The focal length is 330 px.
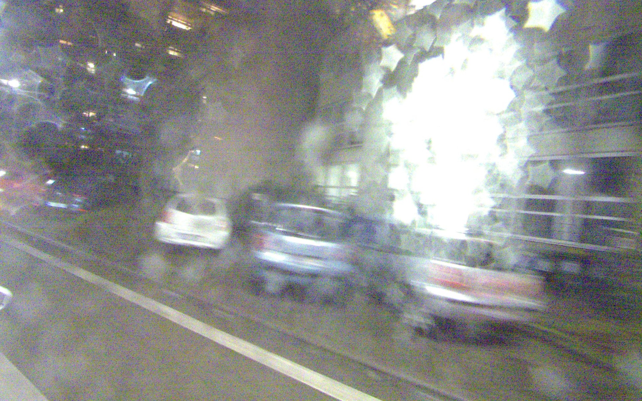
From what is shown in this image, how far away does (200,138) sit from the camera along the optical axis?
2034 centimetres

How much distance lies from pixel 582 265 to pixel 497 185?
5418 mm

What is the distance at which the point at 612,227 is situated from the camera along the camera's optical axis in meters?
10.0

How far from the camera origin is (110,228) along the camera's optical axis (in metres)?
7.63

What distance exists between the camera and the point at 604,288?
8178 millimetres

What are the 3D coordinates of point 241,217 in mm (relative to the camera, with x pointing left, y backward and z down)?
(3665, -14899, 361)

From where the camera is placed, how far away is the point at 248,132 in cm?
2152

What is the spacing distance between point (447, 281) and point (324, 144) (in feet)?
60.8

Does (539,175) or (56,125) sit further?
(56,125)

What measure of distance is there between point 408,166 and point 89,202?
551 inches

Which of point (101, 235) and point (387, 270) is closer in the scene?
point (387, 270)

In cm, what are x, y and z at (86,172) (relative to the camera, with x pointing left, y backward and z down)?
(2144, -2999, -326)

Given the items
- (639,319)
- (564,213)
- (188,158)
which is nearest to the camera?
(639,319)

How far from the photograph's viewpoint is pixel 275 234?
520 centimetres

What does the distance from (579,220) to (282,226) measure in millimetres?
10587

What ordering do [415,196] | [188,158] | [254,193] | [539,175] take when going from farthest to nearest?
[188,158] → [415,196] → [539,175] → [254,193]

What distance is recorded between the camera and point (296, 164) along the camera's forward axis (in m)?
23.5

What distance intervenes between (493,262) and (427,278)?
1092 mm

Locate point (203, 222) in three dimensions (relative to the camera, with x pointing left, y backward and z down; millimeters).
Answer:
(2965, -8199, 316)

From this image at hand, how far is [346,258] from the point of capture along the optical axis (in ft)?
17.7

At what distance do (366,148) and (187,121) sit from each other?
574 inches

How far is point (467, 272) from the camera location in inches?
170
